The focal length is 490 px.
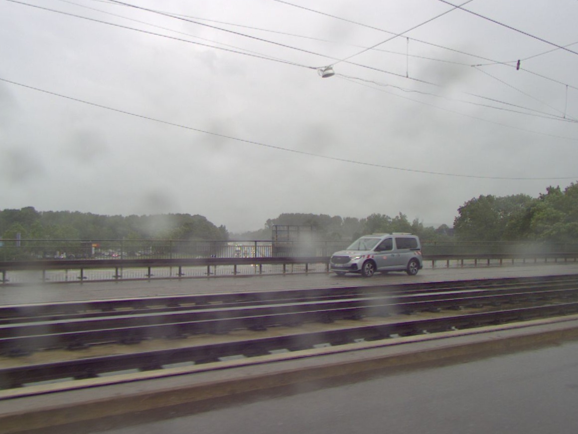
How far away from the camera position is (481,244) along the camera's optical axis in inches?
1505

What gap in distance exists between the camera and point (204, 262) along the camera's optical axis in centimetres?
2067

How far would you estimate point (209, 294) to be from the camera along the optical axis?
34.9 feet

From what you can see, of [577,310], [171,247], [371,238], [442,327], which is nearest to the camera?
[442,327]

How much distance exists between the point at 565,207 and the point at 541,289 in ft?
165

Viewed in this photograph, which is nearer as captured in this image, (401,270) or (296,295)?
(296,295)

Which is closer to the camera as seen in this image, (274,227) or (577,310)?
(577,310)

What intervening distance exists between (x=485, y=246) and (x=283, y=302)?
3287 centimetres

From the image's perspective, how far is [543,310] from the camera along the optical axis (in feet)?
31.4

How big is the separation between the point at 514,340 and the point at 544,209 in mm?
57871

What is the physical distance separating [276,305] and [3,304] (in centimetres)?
487

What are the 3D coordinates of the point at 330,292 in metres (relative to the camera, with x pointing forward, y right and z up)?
(10.85, 0.88, -1.58)

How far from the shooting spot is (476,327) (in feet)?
23.9

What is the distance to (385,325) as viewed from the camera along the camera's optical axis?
733cm

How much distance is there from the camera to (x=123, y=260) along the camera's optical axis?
18163 mm

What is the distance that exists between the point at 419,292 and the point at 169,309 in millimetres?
5935

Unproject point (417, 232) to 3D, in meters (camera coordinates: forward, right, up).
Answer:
(23.11, 5.74, -0.67)

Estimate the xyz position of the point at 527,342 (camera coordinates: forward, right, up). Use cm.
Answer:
(738, 337, -172)

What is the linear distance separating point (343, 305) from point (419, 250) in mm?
14611

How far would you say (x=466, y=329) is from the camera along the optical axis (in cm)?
712

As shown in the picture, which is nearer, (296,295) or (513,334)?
(513,334)

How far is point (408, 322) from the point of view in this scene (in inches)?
301

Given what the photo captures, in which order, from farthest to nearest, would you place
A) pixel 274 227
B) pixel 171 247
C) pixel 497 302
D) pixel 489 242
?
pixel 274 227 > pixel 489 242 > pixel 171 247 > pixel 497 302
